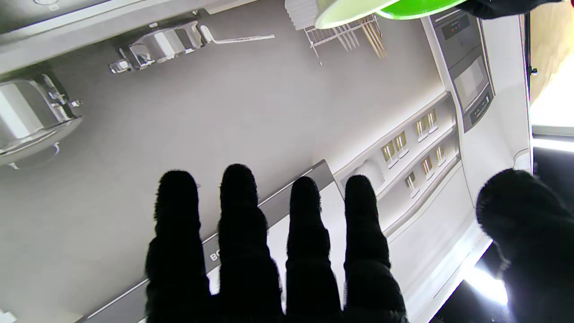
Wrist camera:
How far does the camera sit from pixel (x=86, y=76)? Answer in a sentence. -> Pixel (x=86, y=76) is at a depth of 0.350 m.
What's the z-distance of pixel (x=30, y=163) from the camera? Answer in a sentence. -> The z-distance from the camera to pixel (x=30, y=163) is 0.330 m.
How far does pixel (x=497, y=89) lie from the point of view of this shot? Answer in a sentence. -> The distance from the camera to pixel (x=497, y=89) is 0.862 m.
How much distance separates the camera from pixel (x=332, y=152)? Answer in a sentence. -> Pixel (x=332, y=152) appears at a camera distance of 0.524 m.
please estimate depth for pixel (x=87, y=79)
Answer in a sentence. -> The camera sees pixel (x=87, y=79) at a depth of 0.350 m.
